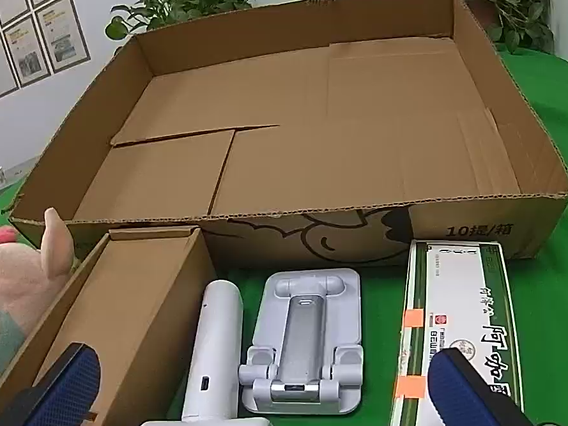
To pick up the white folding phone stand at (303, 358), how wide is it across? (Unit: inches) No need to be exact. Say it as you would aloud.
=> two inches
Need depth of the white folding phone stand at (303, 358) from the camera. (Unit: inches) No need to be exact. Say it as you would aloud.
=> eight inches
